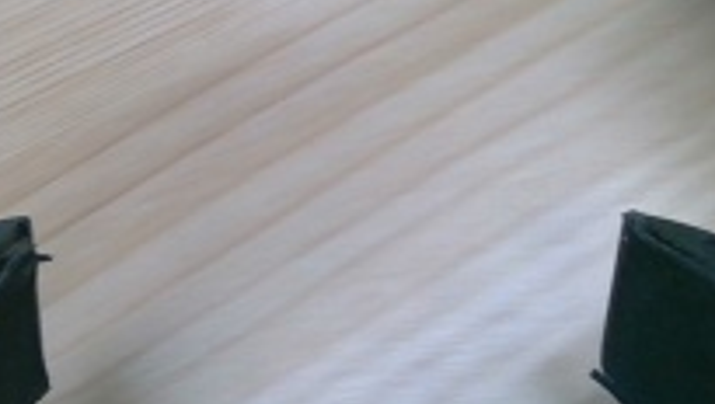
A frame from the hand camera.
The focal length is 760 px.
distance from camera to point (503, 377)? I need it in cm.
11.5 cm.

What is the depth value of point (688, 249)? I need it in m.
0.087 m.

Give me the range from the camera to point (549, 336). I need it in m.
0.118 m.

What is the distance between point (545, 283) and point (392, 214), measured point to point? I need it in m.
0.026 m.

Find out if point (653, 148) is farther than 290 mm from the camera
No.

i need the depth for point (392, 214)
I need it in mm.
128 mm.

